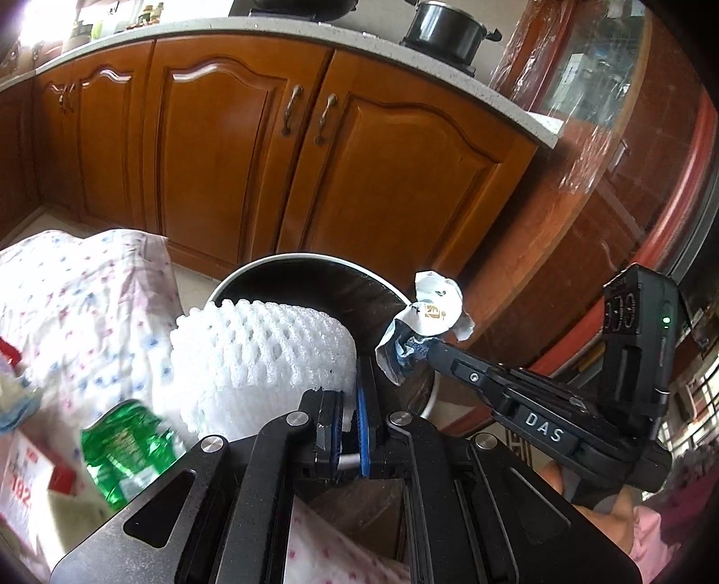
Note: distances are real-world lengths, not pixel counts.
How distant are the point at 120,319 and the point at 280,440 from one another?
0.20m

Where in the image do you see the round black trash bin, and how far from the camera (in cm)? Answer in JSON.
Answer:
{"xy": [305, 263], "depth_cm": 26.9}

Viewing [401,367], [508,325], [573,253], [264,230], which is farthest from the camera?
[264,230]

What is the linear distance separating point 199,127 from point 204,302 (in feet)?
1.59

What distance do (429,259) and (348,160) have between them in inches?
11.49

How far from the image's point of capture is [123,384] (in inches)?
5.55

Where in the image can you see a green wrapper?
(126,453)

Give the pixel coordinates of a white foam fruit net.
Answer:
(264, 356)

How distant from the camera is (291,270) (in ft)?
0.88

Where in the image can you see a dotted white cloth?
(89, 305)

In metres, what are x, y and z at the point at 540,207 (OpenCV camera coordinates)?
(0.418, -0.189, 0.469)

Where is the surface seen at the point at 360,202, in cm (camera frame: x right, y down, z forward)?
(2.9, -19.6, 56.1)

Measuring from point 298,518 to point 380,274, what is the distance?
58.9 centimetres

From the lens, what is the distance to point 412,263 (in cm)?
64.3

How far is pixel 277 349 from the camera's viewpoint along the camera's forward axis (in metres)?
0.10

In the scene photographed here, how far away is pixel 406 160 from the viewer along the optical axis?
486 millimetres

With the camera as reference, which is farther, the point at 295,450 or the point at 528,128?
the point at 528,128

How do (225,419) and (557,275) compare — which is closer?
(225,419)

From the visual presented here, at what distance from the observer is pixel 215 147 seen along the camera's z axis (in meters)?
0.50

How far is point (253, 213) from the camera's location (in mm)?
608

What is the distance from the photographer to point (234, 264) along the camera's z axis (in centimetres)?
72.3
